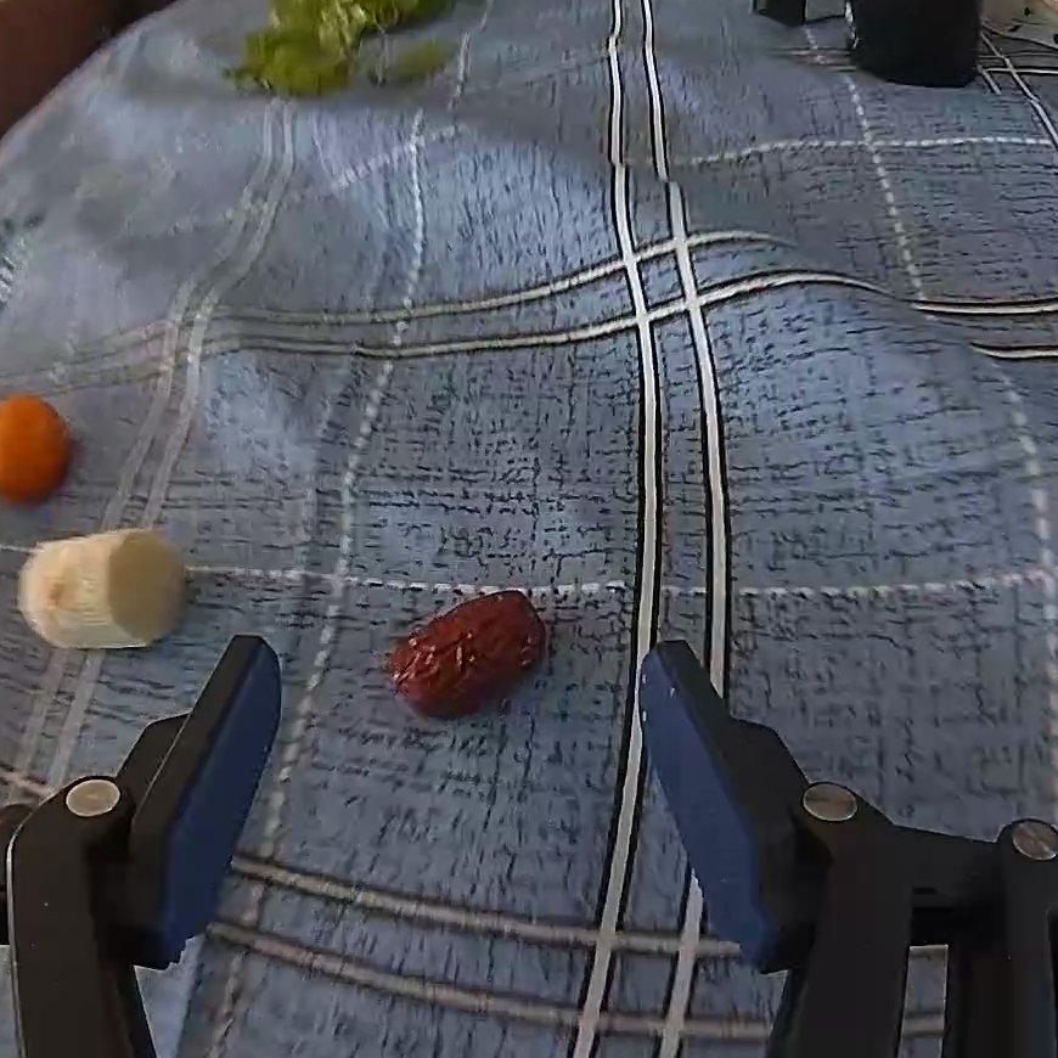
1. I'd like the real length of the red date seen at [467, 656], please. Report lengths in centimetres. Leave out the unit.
3.1
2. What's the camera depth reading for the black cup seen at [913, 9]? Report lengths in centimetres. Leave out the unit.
19.0
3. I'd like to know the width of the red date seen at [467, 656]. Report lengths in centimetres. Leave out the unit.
2.0
